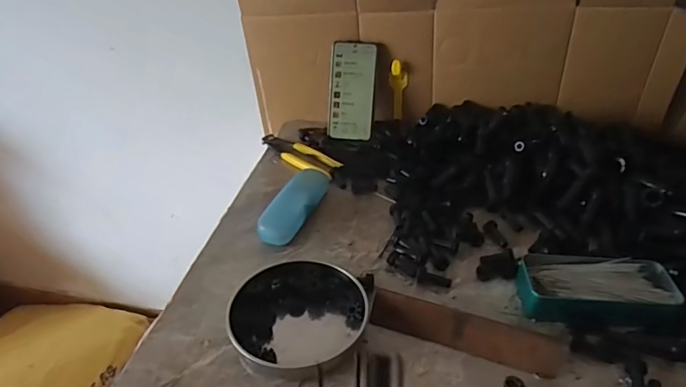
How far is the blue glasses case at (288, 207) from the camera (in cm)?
63.2
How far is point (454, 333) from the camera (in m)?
0.453
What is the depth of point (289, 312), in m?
0.465
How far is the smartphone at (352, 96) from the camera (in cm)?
77.9
